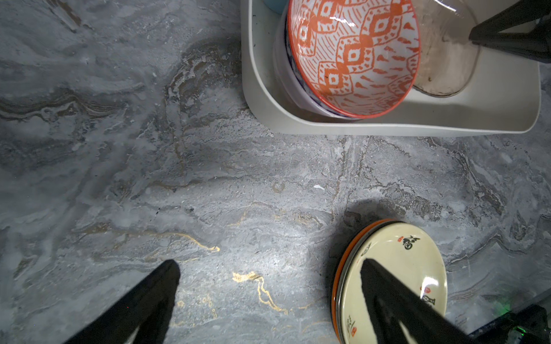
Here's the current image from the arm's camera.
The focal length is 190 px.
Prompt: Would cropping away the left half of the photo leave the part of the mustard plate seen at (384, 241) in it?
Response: yes

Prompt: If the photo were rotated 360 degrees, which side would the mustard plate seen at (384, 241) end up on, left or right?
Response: right

